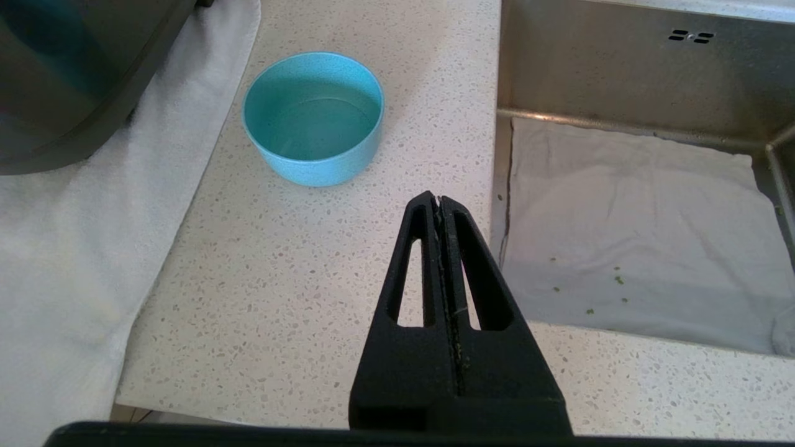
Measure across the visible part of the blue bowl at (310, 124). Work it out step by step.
True span ≈ 10.5 cm
Endpoints: (303, 184), (320, 52)
Apparent span = √((320 − 303)² + (184 − 52)²) = 133 px
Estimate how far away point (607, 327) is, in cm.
47.9
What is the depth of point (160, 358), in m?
0.286
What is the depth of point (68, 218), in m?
0.320
